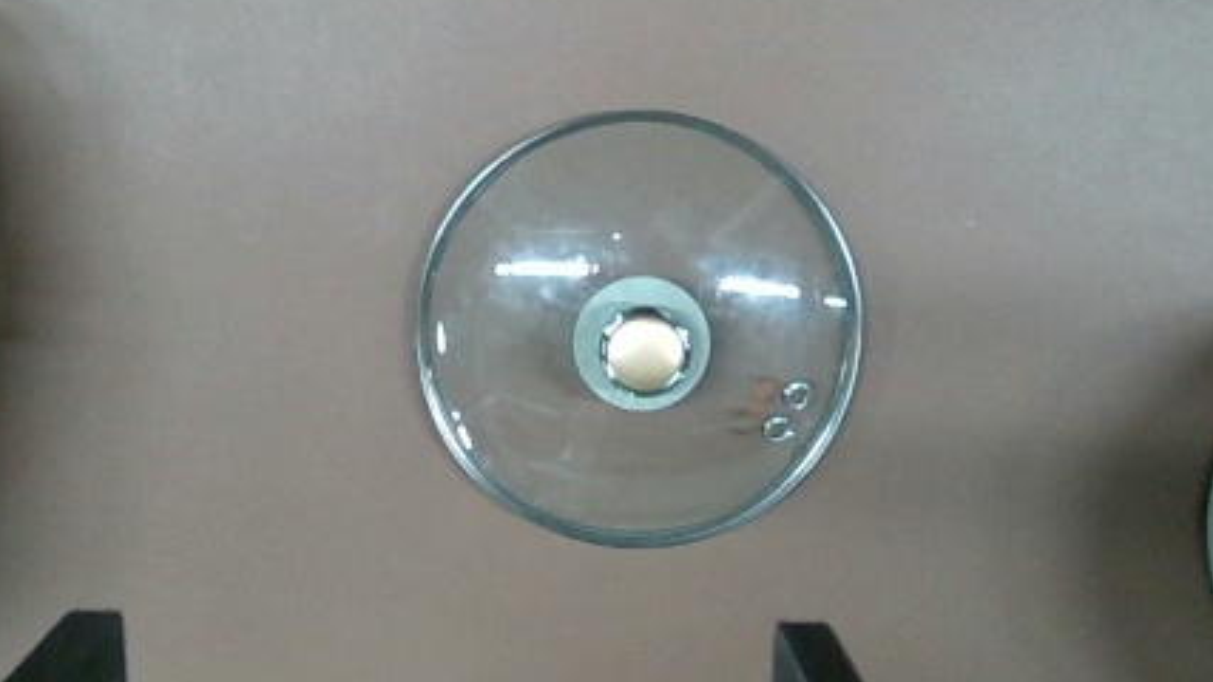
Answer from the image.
[request] The lid near column 640, row 308 width? Roughly is fine.
[reply] Probably around 24 centimeters.
